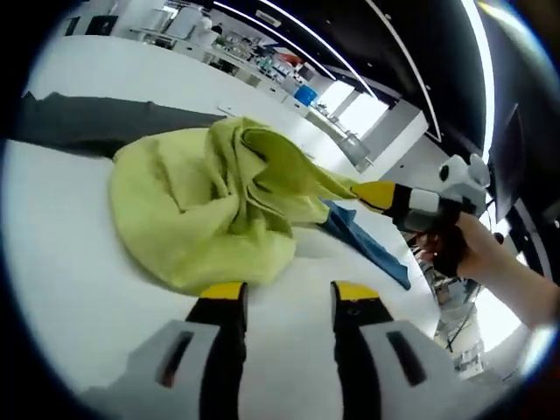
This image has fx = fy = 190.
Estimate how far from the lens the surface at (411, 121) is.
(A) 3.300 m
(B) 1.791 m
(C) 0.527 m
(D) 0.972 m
A
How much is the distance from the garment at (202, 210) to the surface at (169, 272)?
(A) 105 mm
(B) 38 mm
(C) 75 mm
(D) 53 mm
D
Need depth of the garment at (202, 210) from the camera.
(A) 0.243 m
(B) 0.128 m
B
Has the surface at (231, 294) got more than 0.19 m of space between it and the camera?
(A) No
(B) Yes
A
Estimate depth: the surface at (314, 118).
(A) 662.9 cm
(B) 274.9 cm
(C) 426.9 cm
B
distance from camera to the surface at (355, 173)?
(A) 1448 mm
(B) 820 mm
B
